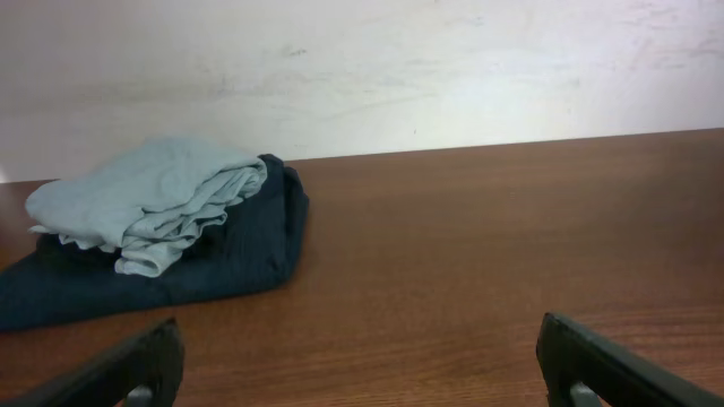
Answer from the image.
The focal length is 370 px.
> Side offset from my fingertips to the grey garment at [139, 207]?
left by 196 mm
> distance from fingertips to the dark cloth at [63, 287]?
337 mm
> After going 90 mm forward, am I still short of the grey garment? Reply YES or NO.
YES
